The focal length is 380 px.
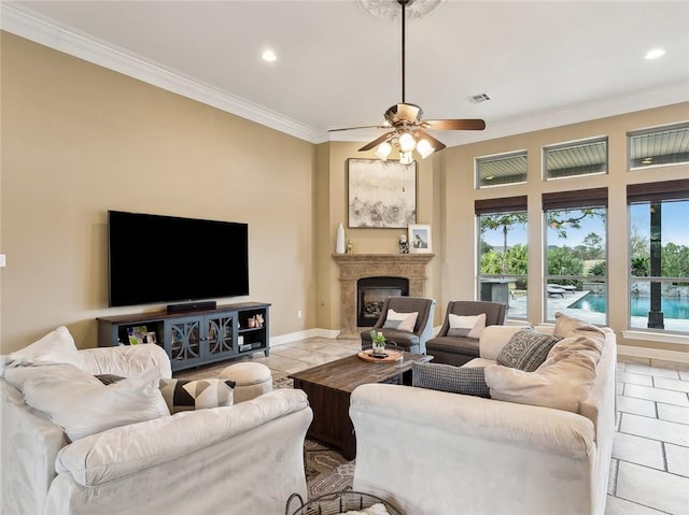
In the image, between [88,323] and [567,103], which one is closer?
[88,323]

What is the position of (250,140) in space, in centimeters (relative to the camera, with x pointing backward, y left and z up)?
(-564, 142, 176)

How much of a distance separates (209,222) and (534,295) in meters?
5.01

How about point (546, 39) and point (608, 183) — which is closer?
point (546, 39)

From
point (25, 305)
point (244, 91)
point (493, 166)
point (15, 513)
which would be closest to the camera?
point (15, 513)

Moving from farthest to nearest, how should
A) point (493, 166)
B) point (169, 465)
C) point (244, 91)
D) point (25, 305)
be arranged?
1. point (493, 166)
2. point (244, 91)
3. point (25, 305)
4. point (169, 465)

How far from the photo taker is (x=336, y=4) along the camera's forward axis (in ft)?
10.9

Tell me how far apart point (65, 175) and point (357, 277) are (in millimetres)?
4287

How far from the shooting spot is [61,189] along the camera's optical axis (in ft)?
12.4

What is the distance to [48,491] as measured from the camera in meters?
1.22

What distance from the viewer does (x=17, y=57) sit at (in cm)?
350

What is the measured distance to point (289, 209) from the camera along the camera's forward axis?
6.28 m

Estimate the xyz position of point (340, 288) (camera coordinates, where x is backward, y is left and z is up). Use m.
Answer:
(-6.61, 0.07, -0.55)

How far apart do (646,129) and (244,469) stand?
6349mm

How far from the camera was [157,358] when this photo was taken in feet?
9.09

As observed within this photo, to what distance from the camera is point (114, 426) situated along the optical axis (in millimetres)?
1360

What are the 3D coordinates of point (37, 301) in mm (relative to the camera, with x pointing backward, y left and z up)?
(-3586, 2935, -422)

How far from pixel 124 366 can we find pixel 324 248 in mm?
4317

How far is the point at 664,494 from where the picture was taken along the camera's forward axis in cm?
219

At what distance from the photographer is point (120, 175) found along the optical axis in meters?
4.21

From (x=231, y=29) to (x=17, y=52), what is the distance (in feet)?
6.51

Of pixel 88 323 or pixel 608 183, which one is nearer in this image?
pixel 88 323

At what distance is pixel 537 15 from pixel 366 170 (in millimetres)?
3477
